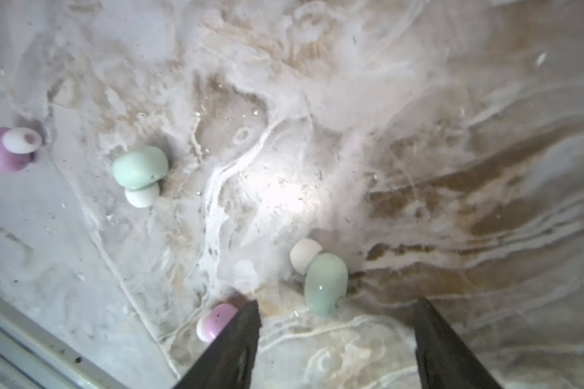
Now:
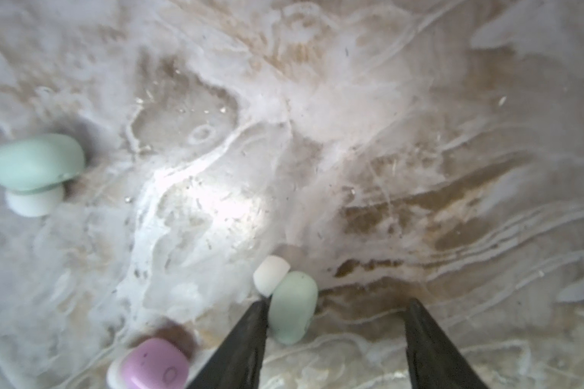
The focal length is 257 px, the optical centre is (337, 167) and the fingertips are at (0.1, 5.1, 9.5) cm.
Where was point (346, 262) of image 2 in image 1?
[376, 246]
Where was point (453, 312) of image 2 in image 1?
[501, 304]
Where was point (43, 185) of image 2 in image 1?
[144, 184]
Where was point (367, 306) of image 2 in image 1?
[401, 291]
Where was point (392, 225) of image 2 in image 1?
[419, 209]
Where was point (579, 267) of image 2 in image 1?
out of view
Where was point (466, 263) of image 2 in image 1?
[513, 251]
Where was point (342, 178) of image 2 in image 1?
[363, 164]
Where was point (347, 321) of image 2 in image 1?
[383, 304]
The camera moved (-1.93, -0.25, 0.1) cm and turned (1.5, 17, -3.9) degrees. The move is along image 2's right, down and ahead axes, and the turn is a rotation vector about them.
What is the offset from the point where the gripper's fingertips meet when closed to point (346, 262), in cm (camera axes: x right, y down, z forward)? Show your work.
Same point in image 1: (376, 246)
Lens distortion: small
Corrected for the turn = (376, 246) rotated by (-1.5, -17, 3.9) degrees = (293, 254)
Disparity in x = 293 - 346 = -53 px
Pixels from centre = 293 - 337 = -44 px
Depth = (focal length * move right - pixels from centre * move ahead) / disparity = (257 * (-1.93) - (-44) * 0.1) / (-53) = (-496.01 - (-4.4)) / (-53) = -491.61 / (-53) = 9.3 cm
Right of the camera ~ 0.3 cm
Down from the camera ~ 3.2 cm
Offset = (right, down, depth) - fingertips = (0.3, 3.2, 9.3) - (0.1, 5.1, 9.5) = (0.2, -1.9, -0.2) cm
If I closed now, would that point be between the fingertips? maybe
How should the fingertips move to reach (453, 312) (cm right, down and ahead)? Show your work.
Same point in image 1: (501, 304)
Lens distortion: small
Corrected for the turn = (501, 304) rotated by (-1.5, -17, 3.9) degrees = (402, 303)
Disparity in x = 402 - 453 = -51 px
Pixels from centre = 402 - 337 = 65 px
Depth = (focal length * move right - pixels from centre * move ahead) / disparity = (257 * (-1.93) - 65 * 0.1) / (-51) = (-496.01 - 6.5) / (-51) = -502.51 / (-51) = 9.9 cm
Right of the camera ~ 4.5 cm
Down from the camera ~ 5.2 cm
Offset = (right, down, depth) - fingertips = (4.5, 5.2, 9.9) - (0.1, 5.1, 9.5) = (4.4, 0.1, 0.4) cm
If I closed now, would that point be between the fingertips? maybe
